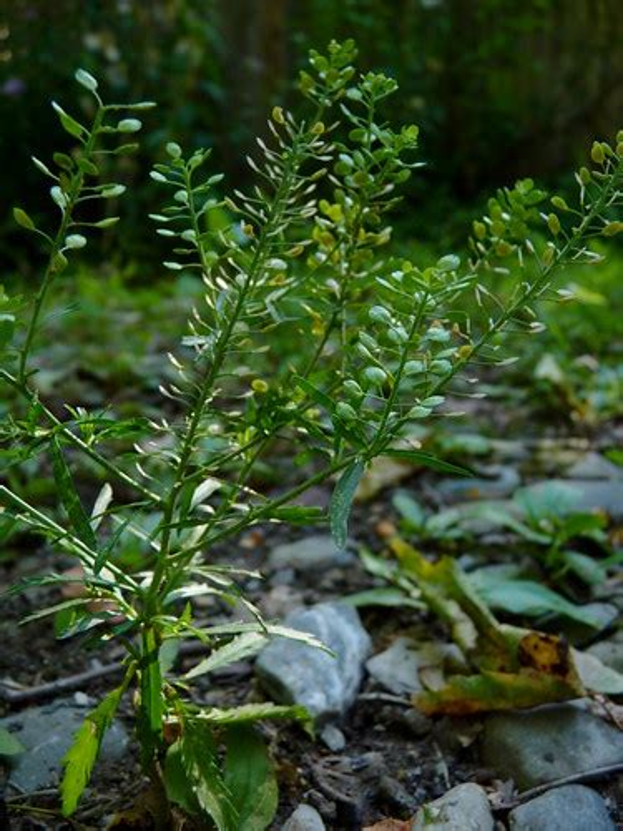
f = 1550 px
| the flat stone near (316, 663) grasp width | 1.8 inches |
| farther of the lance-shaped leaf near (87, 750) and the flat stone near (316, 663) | the flat stone |
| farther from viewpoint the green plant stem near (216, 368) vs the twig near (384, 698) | the twig |
